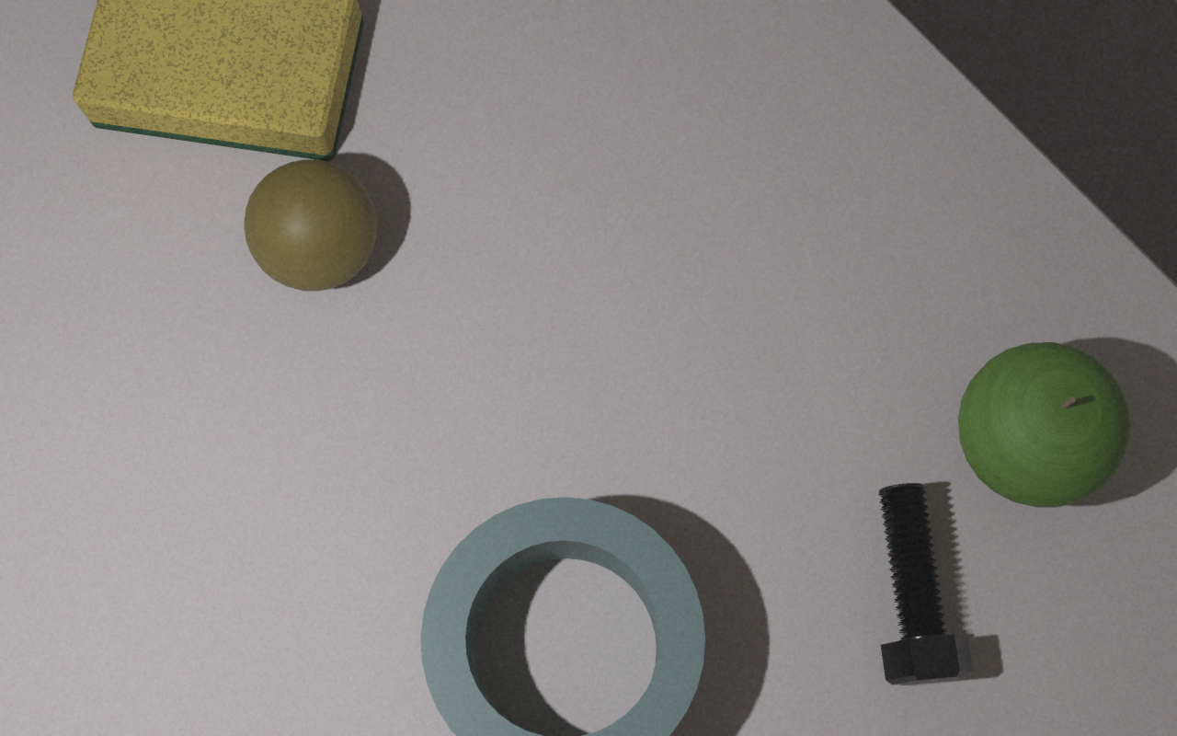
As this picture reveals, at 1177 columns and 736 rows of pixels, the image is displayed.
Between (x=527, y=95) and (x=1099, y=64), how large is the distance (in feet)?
2.145

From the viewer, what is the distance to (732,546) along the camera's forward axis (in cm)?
66.3

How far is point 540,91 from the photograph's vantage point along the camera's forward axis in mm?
720

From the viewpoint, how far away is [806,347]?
686 mm

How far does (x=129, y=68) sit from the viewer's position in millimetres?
692

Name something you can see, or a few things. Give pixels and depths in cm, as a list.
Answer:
- ball (310,225): 64.5 cm

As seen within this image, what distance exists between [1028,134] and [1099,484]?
31.49 inches

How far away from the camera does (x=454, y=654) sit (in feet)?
1.983

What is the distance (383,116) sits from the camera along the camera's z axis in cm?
71.8

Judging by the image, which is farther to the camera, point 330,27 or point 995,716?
point 330,27

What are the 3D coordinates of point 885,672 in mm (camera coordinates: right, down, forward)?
(121, 123, 632)

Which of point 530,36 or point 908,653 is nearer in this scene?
point 908,653

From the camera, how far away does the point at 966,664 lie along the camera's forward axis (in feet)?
2.058

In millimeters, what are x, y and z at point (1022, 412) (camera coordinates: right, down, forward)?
(172, 18, 616)

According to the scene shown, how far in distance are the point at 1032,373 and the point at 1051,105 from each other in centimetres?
74.6

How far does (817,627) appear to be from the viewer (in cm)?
65.4

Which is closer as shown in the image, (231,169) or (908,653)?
(908,653)

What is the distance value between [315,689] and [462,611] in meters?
0.085
